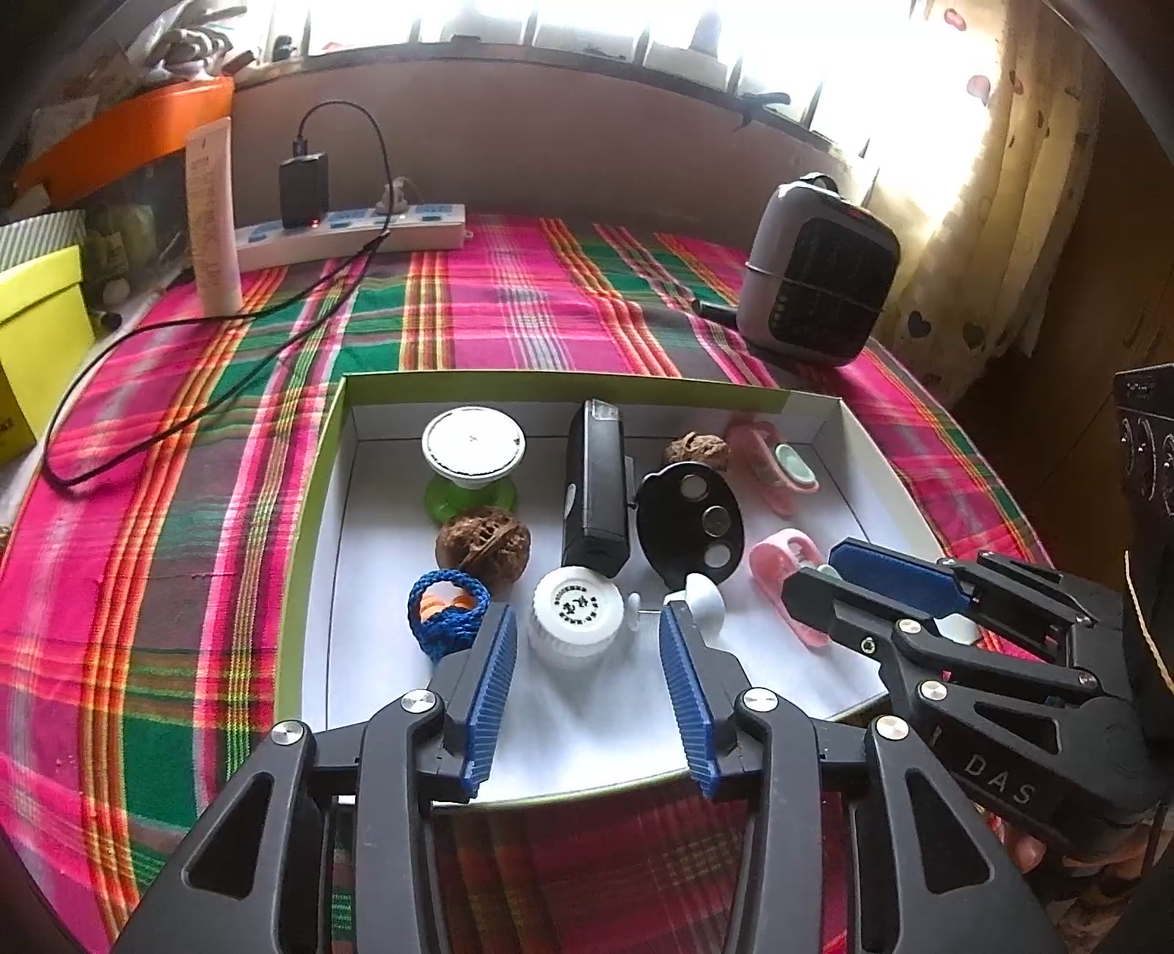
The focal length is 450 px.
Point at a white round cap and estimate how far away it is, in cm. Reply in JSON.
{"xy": [577, 610], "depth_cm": 12.7}
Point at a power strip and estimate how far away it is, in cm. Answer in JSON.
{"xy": [425, 227], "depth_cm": 31.0}
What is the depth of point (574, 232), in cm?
41.8
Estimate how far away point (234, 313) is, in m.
0.229
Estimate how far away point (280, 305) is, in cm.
23.9
